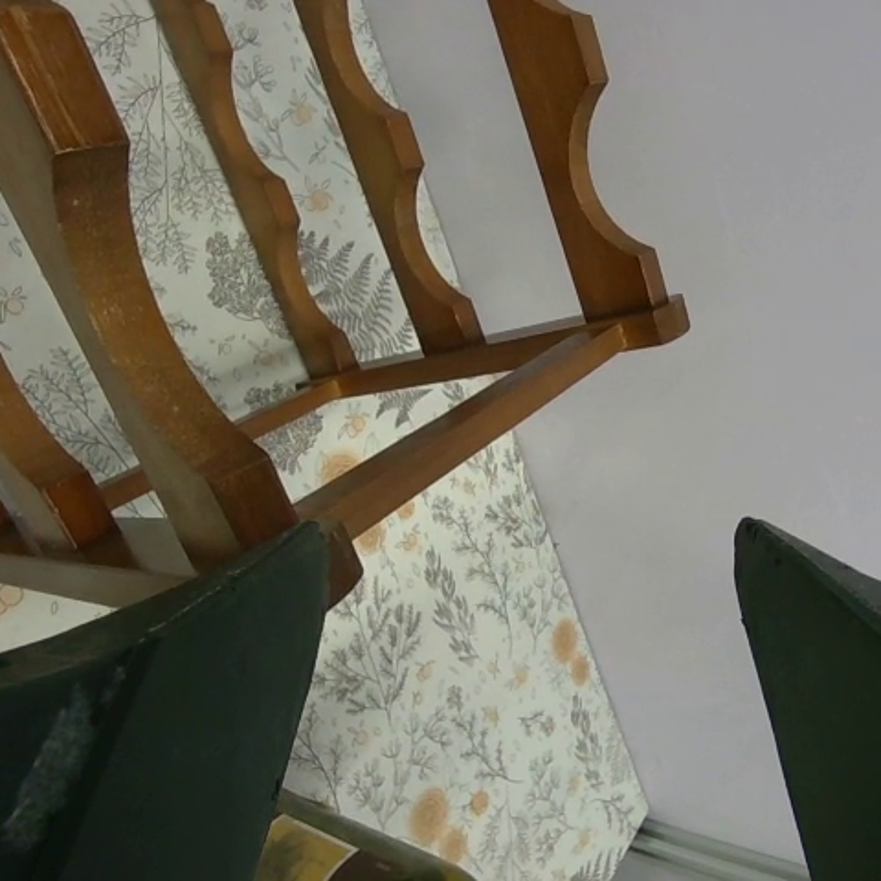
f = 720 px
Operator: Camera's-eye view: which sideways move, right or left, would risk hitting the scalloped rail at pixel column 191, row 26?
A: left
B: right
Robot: A
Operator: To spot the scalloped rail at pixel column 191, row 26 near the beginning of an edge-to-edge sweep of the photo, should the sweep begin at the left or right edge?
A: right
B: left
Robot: B
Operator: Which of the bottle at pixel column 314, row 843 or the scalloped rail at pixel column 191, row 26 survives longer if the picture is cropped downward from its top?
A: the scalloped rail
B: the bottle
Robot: B
